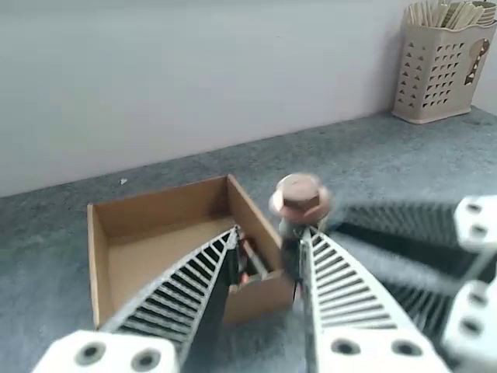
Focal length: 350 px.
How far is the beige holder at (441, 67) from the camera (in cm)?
59.1
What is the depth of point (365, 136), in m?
0.555
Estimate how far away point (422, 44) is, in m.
0.563
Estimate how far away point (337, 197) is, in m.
0.419
